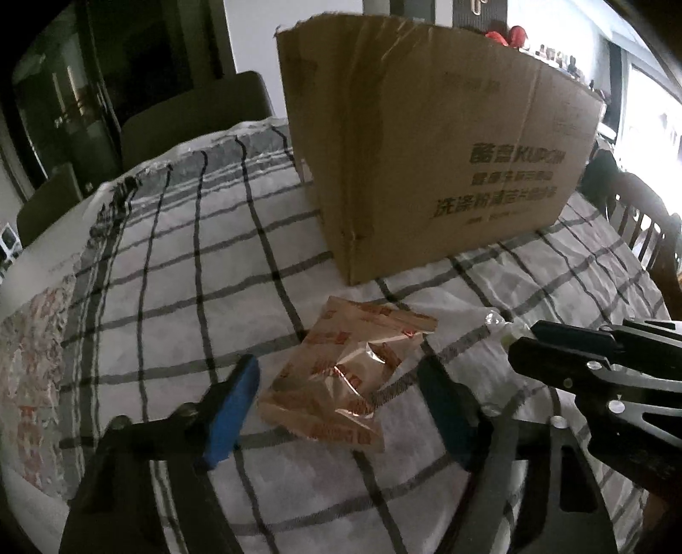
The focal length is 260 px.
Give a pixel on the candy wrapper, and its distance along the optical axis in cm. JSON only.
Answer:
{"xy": [496, 322], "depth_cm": 14.5}

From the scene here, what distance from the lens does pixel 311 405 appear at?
104 millimetres

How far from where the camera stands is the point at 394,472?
10.3 cm

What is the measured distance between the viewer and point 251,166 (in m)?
0.286

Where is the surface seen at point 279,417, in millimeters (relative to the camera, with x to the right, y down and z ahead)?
(-28, 62, 115)

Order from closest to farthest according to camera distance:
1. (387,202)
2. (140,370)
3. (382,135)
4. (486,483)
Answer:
(486,483)
(382,135)
(387,202)
(140,370)

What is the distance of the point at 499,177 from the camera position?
122 mm

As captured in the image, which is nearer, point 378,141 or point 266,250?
point 378,141

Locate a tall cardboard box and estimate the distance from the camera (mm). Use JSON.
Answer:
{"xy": [431, 150], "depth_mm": 99}

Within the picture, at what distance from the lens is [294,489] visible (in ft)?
0.330

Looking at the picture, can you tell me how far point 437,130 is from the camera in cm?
9.1

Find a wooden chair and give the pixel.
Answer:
(644, 229)

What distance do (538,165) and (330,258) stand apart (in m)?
0.163

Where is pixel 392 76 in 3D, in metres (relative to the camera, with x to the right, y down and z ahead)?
(0.019, -0.075, 0.068)

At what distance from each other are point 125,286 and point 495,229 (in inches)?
12.67

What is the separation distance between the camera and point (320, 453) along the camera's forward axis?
11.2cm

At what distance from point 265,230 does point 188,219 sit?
3.94 inches

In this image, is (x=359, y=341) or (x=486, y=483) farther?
(x=359, y=341)

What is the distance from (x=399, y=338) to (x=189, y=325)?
5.44 inches

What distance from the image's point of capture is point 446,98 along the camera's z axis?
0.255ft
